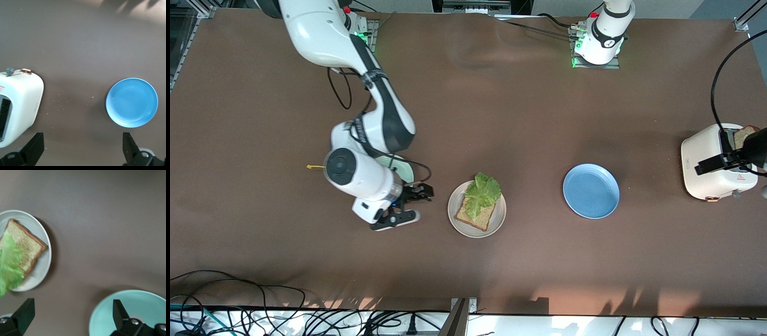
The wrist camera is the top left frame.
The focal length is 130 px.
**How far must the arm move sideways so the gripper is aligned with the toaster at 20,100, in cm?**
left by 19.3

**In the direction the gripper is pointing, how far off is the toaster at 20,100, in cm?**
21.2

